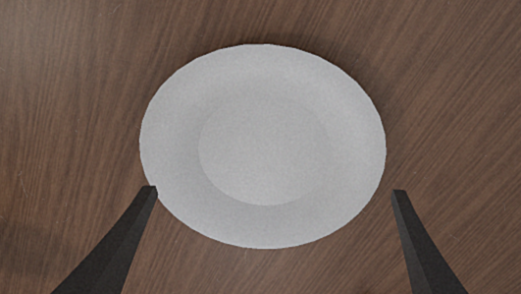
For the plate located at x=262, y=147, what's the left/right correction for the gripper in cm?
left: 1.8
how far forward along the tool axis is the plate located at x=262, y=147 relative to the finger tips
[cm] Leave out the unit.
10.4
What advance is still needed to bring the fingertips level with the surface at x=24, y=21 in cm? Leave out the unit.
11.3
With respect to the gripper, is the surface at x=24, y=21 located on the left or on the right?
left
Euclidean distance, fingertips → the surface at x=162, y=264 in cm? Leave out the unit.
24.9
